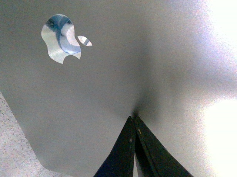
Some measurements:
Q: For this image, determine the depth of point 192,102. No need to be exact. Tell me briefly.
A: 8 centimeters or so.
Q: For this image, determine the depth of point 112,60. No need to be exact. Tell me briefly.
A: 9 centimeters or so.
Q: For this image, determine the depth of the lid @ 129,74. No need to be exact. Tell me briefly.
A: 9 centimeters or so.
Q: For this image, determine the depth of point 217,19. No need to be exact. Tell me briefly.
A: 6 centimeters or so.
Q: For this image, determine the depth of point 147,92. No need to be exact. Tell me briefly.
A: 9 centimeters or so.
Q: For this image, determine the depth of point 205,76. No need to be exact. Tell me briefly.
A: 7 centimeters or so.
